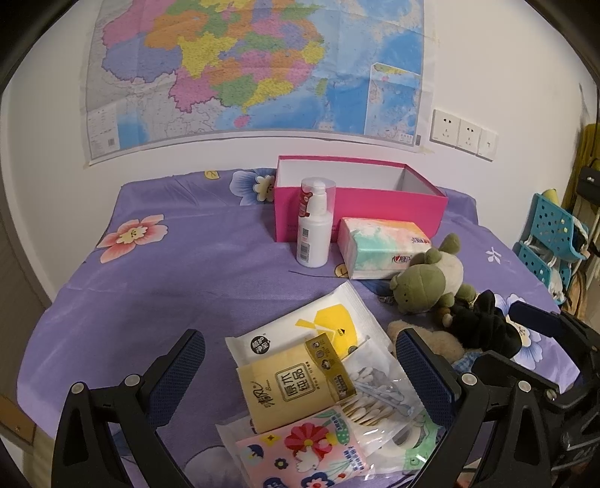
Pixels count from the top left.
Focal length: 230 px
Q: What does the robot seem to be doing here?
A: It seems to be getting ready to pick up or sort household items on a table with its grippers.
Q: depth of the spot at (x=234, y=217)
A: 40.4 centimetres.
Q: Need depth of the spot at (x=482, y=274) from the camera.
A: 29.9 centimetres.
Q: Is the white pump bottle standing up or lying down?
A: Standing upright
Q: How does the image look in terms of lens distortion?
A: Curved, with wide-angle distortion
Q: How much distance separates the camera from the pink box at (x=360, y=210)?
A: 32.2 centimetres.
